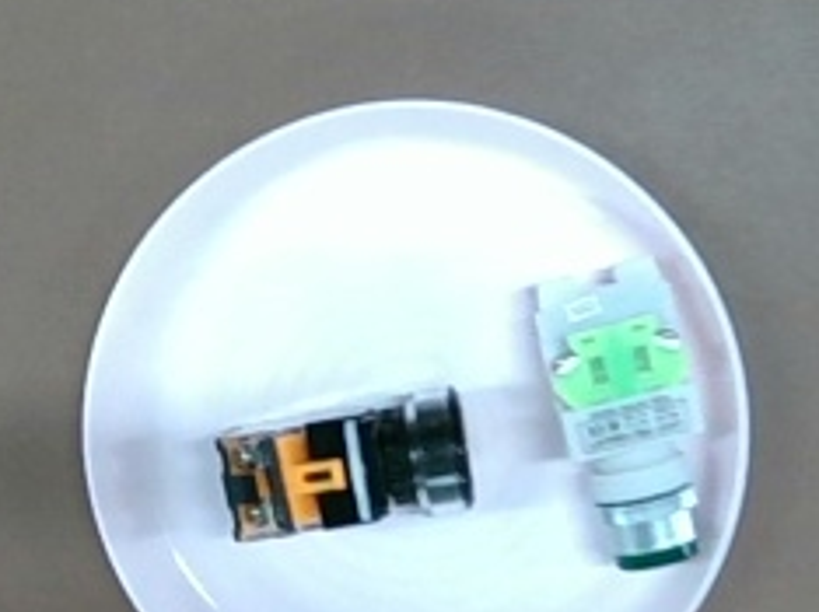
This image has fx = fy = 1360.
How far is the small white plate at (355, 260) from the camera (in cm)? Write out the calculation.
Real size ≈ 18.3 cm
Edges: (85, 430), (747, 430)
Size in pixels = 747 - 85 = 662 px
Distance from the camera = focal length × real size / size in pixels = 1360 × 18.3 / 662 = 37.6 cm
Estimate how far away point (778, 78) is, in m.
0.371
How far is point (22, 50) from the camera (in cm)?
38.0
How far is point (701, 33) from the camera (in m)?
0.370
